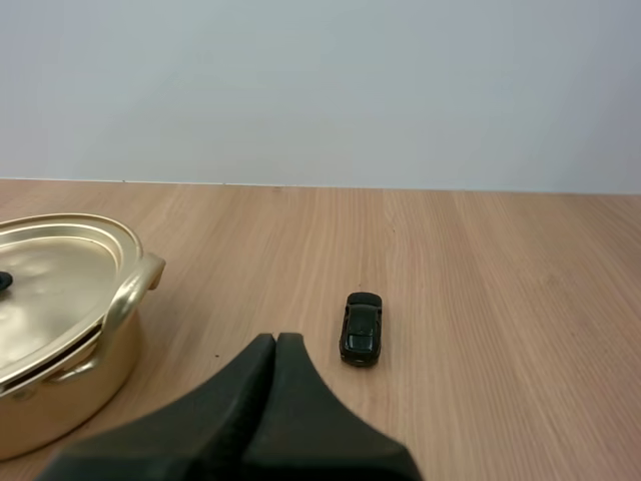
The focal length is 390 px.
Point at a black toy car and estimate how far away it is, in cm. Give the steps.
Position in the image: (364, 310)
Edge pixels: (342, 328), (380, 330)
Apparent size = √((380 - 342)² + (330 - 328)²) = 38 px
Real size ≈ 2.6 cm
Depth = focal length × real size / apparent size = 390 × 2.6 / 38 = 26.7 cm
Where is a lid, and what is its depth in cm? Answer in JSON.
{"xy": [65, 263], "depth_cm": 24.8}
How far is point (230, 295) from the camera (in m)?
0.33
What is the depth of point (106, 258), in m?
0.26
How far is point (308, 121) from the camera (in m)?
0.45
